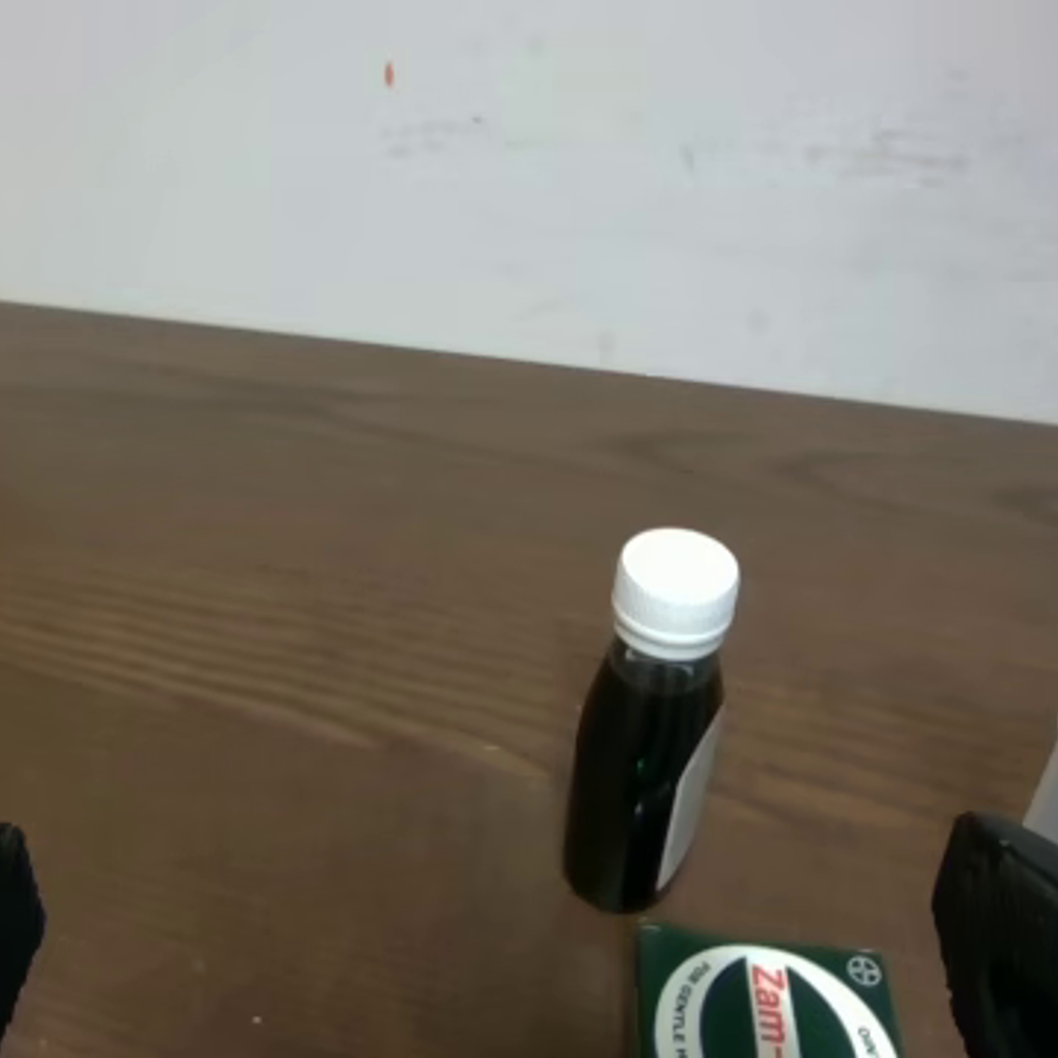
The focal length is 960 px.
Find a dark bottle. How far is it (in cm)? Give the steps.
Pixel: (656, 692)
Edges: (586, 708), (718, 734)
Size in the image = √((718 − 586)² + (734 − 708)²) = 135 px
Physical size ≈ 3.5 cm
Distance = focal length × physical size ÷ size in the image = 960 × 3.5 ÷ 135 = 24.9 cm
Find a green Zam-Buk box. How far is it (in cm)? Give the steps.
Pixel: (736, 1000)
Edges: (639, 990), (886, 990)
Size in the image = 886 − 639 = 247 px
Physical size ≈ 6.1 cm
Distance = focal length × physical size ÷ size in the image = 960 × 6.1 ÷ 247 = 23.7 cm
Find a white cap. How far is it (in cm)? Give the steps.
Pixel: (677, 571)
Edges: (664, 656), (685, 531)
Size in the image = √((685 − 664)² + (656 − 531)²) = 127 px
Physical size ≈ 3.2 cm
Distance = focal length × physical size ÷ size in the image = 960 × 3.2 ÷ 127 = 24.2 cm
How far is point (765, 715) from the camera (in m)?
0.347
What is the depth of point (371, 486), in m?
0.481
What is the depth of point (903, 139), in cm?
50.1
